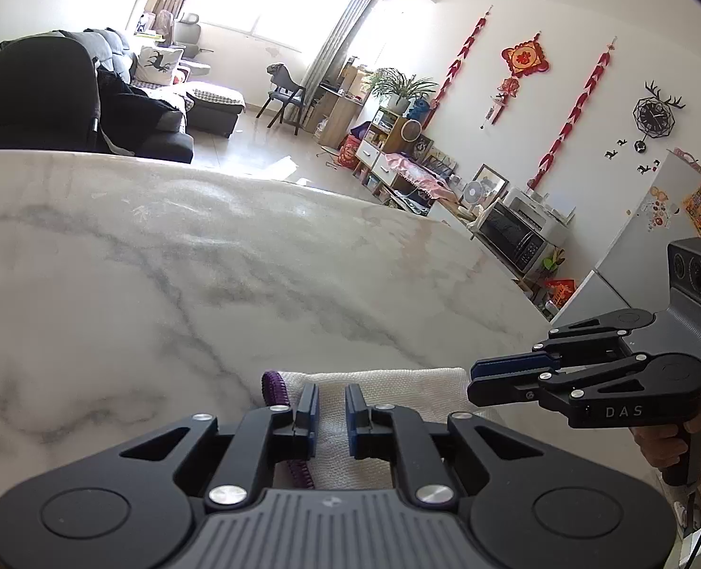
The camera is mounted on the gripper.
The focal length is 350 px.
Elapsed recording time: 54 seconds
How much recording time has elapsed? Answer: 54 seconds
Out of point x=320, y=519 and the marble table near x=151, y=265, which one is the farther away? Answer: marble table near x=151, y=265
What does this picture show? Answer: Black gripper jaws face a folded white cloth with a purple edge, while a second hand-held gripper marked DAS reaches in from the right, with a bright home interior behind.
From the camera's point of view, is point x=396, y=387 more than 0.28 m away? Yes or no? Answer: no
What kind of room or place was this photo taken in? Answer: It was taken in a bright, lived-in room of a home.
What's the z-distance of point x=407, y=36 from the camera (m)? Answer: 3.397
